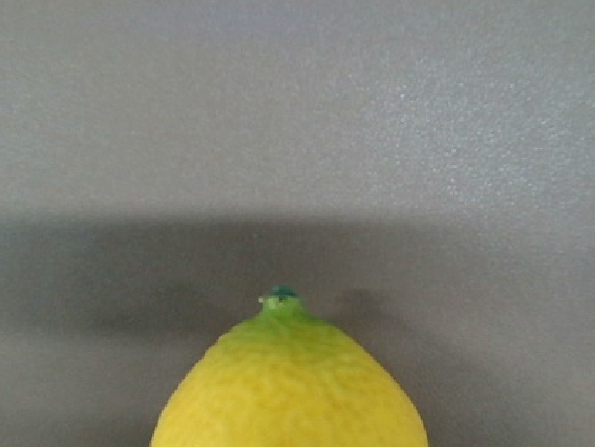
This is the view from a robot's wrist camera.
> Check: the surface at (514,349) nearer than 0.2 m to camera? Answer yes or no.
yes
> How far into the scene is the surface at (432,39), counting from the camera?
0.133 m
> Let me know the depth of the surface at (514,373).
0.132 m
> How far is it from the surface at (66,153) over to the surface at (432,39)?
0.094 m
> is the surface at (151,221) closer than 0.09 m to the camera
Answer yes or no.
no
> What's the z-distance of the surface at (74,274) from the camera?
0.143 m
